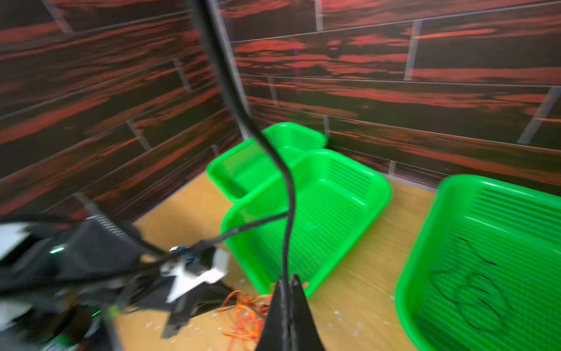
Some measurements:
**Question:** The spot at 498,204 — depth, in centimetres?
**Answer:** 41.0 centimetres

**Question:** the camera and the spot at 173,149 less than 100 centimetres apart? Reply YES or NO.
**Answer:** YES

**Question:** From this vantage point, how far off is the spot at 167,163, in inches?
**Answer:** 31.0 inches

